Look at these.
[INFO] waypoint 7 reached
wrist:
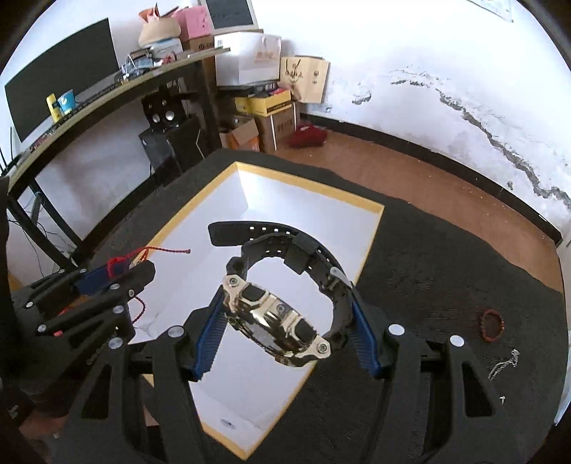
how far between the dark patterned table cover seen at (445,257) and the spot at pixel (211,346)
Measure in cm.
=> 40
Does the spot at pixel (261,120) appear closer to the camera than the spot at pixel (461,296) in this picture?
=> No
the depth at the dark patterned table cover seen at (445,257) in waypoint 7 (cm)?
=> 32
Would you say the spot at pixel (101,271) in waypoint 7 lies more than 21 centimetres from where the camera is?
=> No
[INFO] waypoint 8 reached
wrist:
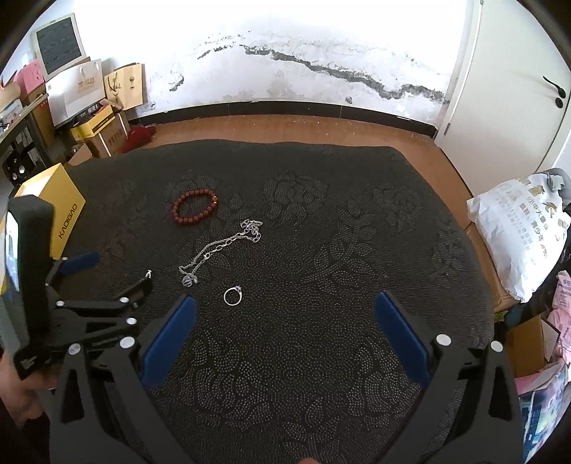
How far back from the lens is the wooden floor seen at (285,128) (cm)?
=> 126
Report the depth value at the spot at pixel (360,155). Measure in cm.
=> 37
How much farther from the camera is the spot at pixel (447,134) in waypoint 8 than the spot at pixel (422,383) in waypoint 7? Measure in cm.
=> 97
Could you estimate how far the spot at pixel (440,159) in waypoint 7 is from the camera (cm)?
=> 116
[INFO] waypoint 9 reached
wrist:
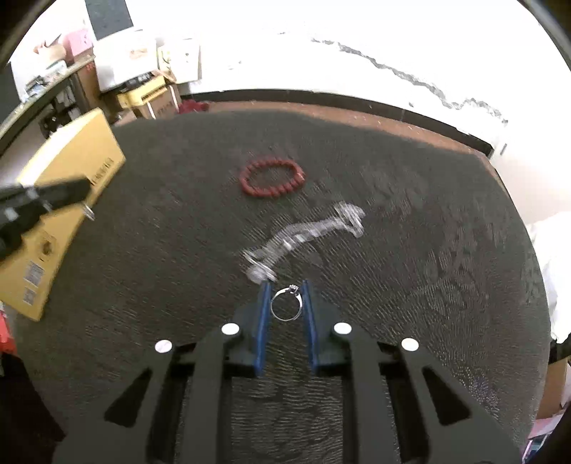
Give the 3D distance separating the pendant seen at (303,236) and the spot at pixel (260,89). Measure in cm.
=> 151
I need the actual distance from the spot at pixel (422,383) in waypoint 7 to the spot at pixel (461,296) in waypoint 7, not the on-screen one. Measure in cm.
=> 16
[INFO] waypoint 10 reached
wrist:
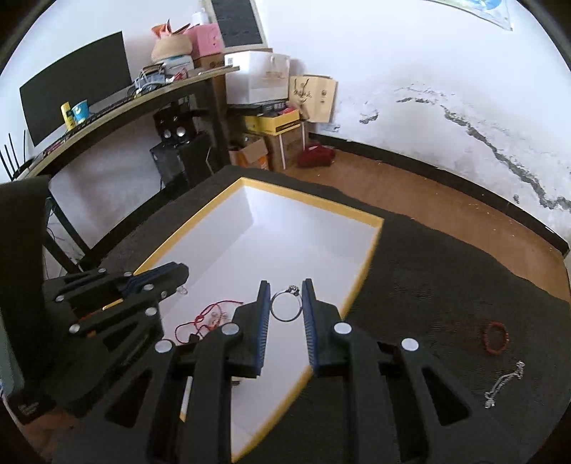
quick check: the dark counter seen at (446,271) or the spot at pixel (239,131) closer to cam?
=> dark counter seen at (446,271)
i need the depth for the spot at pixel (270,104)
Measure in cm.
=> 111
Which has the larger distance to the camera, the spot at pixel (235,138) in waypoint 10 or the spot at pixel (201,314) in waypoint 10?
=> spot at pixel (235,138) in waypoint 10
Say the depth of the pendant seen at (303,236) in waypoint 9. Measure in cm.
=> 19
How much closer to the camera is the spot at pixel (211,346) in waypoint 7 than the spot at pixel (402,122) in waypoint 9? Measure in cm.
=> 113
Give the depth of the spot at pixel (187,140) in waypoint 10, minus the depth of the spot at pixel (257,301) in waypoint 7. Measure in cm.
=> 87
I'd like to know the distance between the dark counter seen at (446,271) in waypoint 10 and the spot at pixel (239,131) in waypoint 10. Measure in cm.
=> 142
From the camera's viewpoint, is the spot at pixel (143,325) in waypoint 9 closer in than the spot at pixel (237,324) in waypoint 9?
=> No
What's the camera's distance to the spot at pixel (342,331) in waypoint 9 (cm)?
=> 8
